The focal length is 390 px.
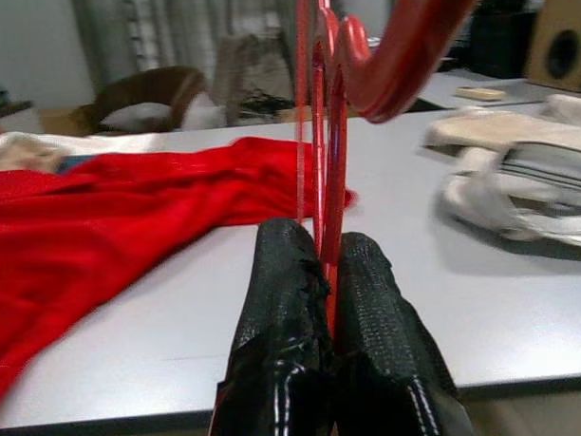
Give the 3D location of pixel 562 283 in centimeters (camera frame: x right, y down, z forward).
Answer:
(22.0, 5.3, 31.3)

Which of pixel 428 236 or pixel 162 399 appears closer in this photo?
pixel 162 399

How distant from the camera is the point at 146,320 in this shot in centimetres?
29.6

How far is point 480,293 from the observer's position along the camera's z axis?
0.307 m

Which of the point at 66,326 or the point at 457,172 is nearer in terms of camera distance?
the point at 66,326

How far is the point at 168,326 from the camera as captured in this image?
29.0 cm

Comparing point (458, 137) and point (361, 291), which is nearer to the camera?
point (361, 291)

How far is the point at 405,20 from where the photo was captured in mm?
50

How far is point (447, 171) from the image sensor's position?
0.528 m

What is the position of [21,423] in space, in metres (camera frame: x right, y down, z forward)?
(-0.157, 0.119, 0.225)

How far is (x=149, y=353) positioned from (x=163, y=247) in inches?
4.45

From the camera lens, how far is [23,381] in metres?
0.251

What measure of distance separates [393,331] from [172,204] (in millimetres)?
373

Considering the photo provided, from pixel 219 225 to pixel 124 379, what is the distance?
0.666 feet

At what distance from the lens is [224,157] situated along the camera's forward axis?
1.794 feet

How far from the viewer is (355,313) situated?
6.6 centimetres

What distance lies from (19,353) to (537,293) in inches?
15.20
